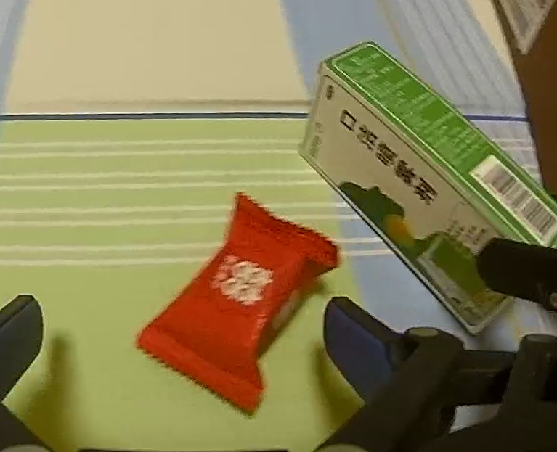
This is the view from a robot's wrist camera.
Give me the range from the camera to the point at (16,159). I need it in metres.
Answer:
Somewhere near 0.208 metres.
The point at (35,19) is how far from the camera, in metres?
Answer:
Approximately 0.251 metres.
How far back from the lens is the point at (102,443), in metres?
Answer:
0.162 metres.
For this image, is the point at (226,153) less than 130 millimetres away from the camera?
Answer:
no
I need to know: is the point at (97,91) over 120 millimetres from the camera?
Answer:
yes
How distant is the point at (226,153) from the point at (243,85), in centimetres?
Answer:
4.4 centimetres or so.
